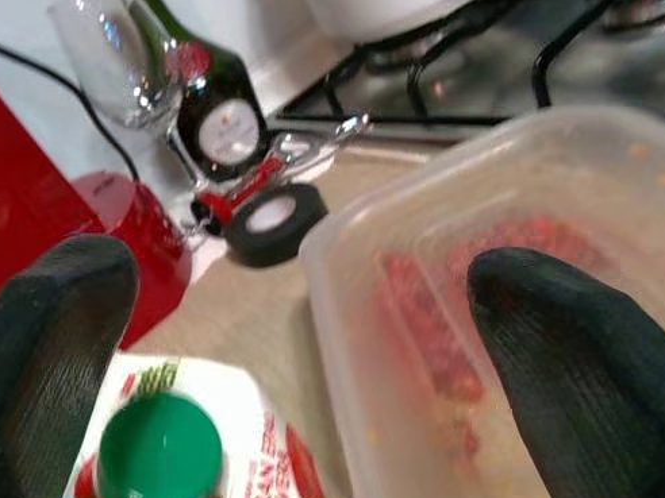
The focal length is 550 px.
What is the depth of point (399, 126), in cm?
40.4
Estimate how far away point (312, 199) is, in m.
0.36
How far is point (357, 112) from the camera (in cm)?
45.6
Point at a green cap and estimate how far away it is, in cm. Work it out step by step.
Position in the image: (158, 456)
Opposite edges: (97, 460), (222, 460)
Apparent size = 222 - 97 = 125 px
Actual size: about 2.8 cm
Distance = focal length * actual size / apparent size = 550 * 2.8 / 125 = 12.3 cm
